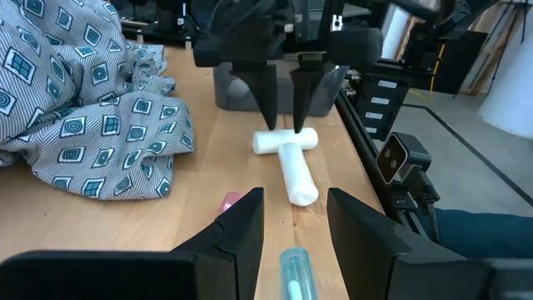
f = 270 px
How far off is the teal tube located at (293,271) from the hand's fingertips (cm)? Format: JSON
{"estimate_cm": 9}
